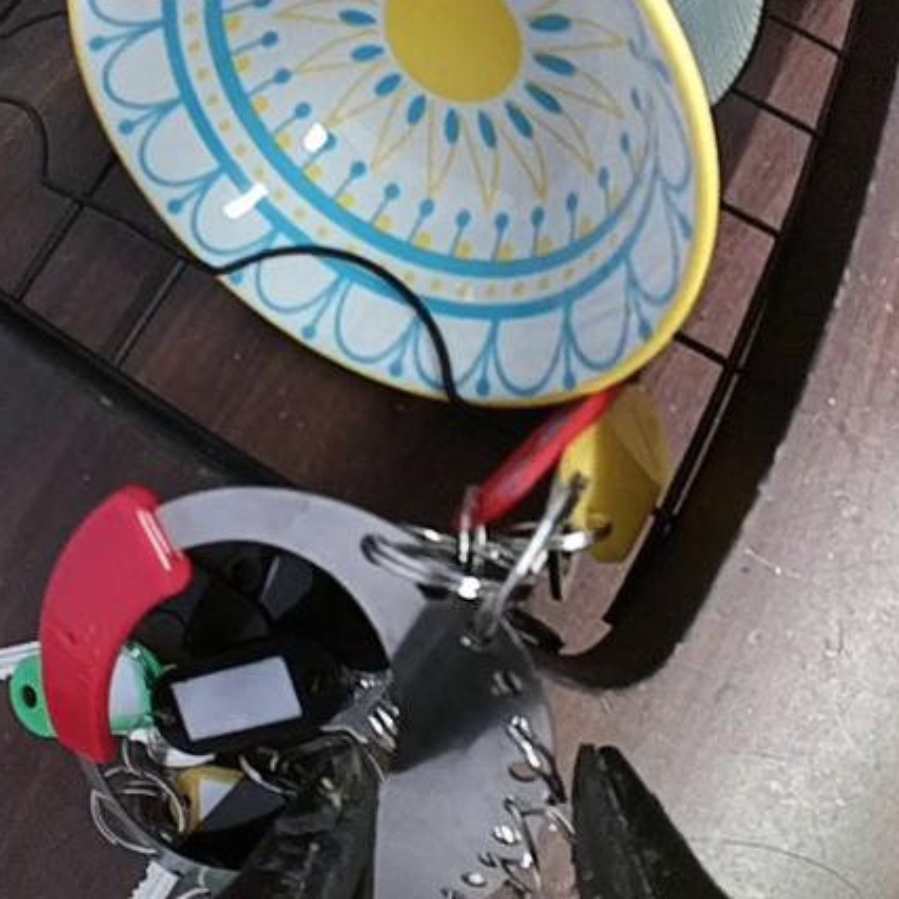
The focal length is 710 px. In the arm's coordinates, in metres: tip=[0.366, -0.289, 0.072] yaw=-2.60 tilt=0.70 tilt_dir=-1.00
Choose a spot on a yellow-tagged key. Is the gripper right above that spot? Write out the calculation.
Yellow-tagged key: pixel (613, 496)
Spot straight below the gripper: (474, 777)
Offset right in the picture ~ 0.024 m
Offset up in the picture ~ 0.044 m
Picture right, in the arm's axes = (cos(yaw), sin(yaw)) = (cos(-2.60), sin(-2.60)) = (-0.857, -0.516)
Picture up, in the arm's axes = (-sin(yaw), cos(yaw)) = (0.516, -0.857)
Move = offset right * picture right + offset up * picture up = 0.024 * (-0.857, -0.516) + 0.044 * (0.516, -0.857) = (0.002, -0.050) m
Goal = tip + move = (0.366, -0.289) + (0.002, -0.050) = (0.368, -0.339) m
Distance to move = sqrt(0.002**2 + (-0.050)**2) = 0.050 m
Lined up (within 0.02 m)? 0.050 >= 0.02, so no
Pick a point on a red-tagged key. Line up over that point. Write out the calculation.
Red-tagged key: pixel (117, 570)
Spot straight below the gripper: (474, 777)
Offset right in the picture ~ -0.057 m
Offset up in the picture ~ 0.029 m
Picture right, in the arm's axes = (cos(yaw), sin(yaw)) = (cos(-2.60), sin(-2.60)) = (-0.857, -0.516)
Picture up, in the arm's axes = (-sin(yaw), cos(yaw)) = (0.516, -0.857)
Move = offset right * picture right + offset up * picture up = -0.057 * (-0.857, -0.516) + 0.029 * (0.516, -0.857) = (0.064, 0.005) m
Goal = tip + move = (0.366, -0.289) + (0.064, 0.005) = (0.430, -0.284) m
Distance to move = sqrt(0.064**2 + 0.005**2) = 0.064 m
Lined up before moving (within 0.02 m)? 0.064 >= 0.02, so no
